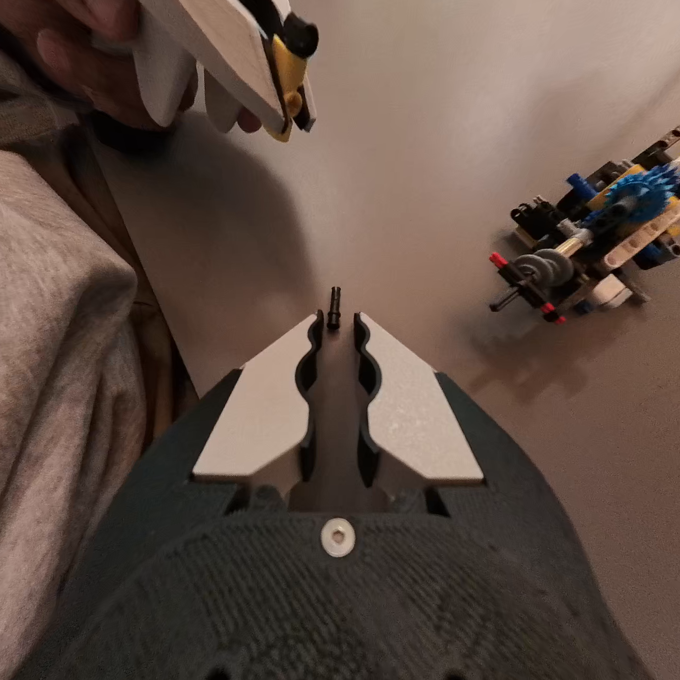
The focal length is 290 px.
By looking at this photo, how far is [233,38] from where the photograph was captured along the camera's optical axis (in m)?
0.085

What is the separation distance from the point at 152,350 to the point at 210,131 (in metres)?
0.151

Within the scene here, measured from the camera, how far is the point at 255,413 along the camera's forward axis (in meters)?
0.079

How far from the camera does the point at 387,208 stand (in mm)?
182

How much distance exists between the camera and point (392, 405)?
82 millimetres

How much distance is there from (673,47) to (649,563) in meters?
0.386

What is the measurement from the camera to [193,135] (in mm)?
190

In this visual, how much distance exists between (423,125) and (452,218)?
0.257ft

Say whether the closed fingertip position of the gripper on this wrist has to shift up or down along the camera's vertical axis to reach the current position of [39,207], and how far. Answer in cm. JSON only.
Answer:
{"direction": "up", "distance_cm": 4.9}

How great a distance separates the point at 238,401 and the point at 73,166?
0.215 meters

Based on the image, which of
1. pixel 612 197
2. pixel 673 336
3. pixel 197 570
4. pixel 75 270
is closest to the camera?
pixel 197 570

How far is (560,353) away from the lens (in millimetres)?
159

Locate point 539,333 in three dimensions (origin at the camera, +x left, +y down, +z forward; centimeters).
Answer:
(-11.4, -0.4, 16.2)

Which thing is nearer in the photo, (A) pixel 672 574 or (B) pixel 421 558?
(B) pixel 421 558

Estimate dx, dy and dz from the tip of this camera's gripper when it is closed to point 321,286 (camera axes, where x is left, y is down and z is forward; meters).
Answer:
(0.011, -0.016, 0.012)

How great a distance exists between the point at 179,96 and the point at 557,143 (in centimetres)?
24.0

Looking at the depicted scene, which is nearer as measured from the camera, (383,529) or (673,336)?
(383,529)

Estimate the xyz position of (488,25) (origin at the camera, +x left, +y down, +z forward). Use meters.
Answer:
(-0.122, -0.258, 0.234)

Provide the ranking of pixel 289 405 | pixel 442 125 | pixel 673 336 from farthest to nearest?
pixel 442 125
pixel 673 336
pixel 289 405

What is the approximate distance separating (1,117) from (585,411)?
1.284 feet

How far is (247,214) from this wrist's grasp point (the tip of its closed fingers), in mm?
88

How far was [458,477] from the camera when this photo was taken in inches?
2.49

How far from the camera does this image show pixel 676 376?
0.158 meters

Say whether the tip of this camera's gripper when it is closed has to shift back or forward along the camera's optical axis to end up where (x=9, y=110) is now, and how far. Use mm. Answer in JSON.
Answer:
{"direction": "forward", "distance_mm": 31}

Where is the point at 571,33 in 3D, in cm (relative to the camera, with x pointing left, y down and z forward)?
(-19.2, -25.4, 23.6)

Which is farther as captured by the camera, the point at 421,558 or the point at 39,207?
the point at 39,207

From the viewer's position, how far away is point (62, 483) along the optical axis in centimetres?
10.3
